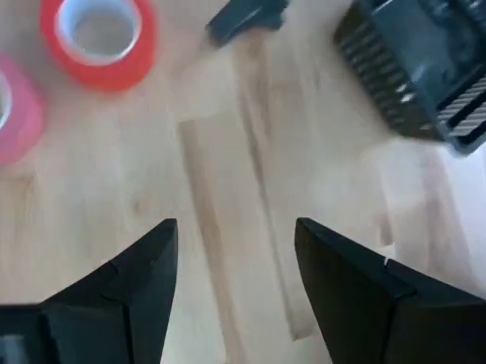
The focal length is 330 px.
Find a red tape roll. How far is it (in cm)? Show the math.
Location: (109, 72)
Edges: (49, 45), (156, 45)
Size in the image = 156 - 49 = 107 px
Real size ≈ 5.6 cm
Distance = focal length · real size / size in the image = 330 · 5.6 / 107 = 17.3 cm
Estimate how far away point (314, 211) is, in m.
0.221
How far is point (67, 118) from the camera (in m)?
0.196
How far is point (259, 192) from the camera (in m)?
0.215
